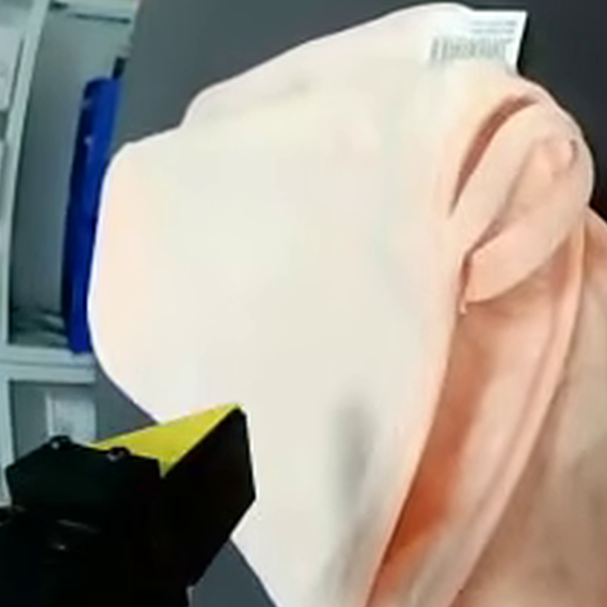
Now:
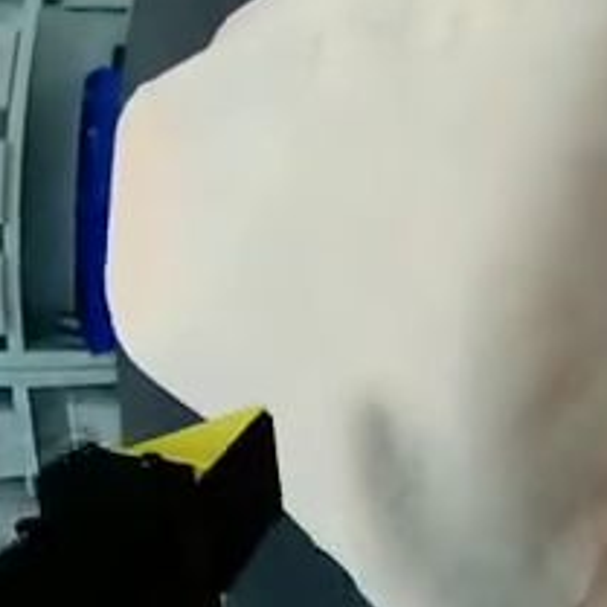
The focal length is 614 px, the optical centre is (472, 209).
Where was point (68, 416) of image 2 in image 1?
[45, 411]
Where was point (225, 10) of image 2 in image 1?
[199, 84]
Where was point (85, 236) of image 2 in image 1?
[74, 240]
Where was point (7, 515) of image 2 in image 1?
out of view
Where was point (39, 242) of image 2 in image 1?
[29, 241]
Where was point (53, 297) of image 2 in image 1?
[39, 295]
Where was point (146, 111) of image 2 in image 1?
[130, 168]
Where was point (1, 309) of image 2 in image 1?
out of view
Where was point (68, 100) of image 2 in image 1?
[67, 105]
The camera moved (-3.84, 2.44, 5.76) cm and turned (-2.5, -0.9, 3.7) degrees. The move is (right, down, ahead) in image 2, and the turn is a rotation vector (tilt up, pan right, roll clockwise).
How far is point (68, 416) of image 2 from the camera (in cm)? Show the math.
Match in image 1: (45, 411)
Lens distortion: too large to triangulate
Depth by eye ~ 167.8 cm
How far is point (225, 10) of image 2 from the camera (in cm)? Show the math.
Match in image 1: (199, 84)
Lens distortion: too large to triangulate
Depth by eye ~ 32.2 cm
